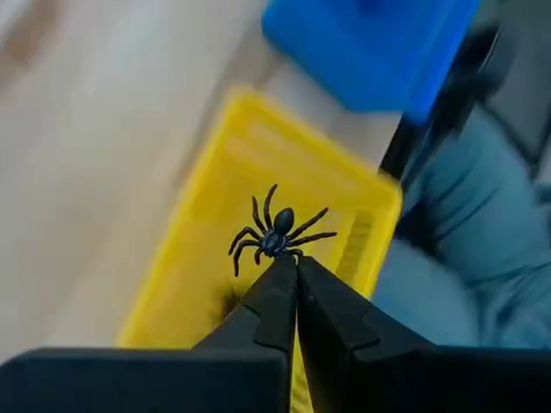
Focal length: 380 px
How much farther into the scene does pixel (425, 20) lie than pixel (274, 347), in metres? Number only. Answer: 0.217
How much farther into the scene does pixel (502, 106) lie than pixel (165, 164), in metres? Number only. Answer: 1.585
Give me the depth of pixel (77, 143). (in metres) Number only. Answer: 0.187
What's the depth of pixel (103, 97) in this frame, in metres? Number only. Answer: 0.192
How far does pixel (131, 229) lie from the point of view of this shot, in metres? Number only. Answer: 0.200
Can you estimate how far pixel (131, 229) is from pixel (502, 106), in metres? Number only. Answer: 2.019
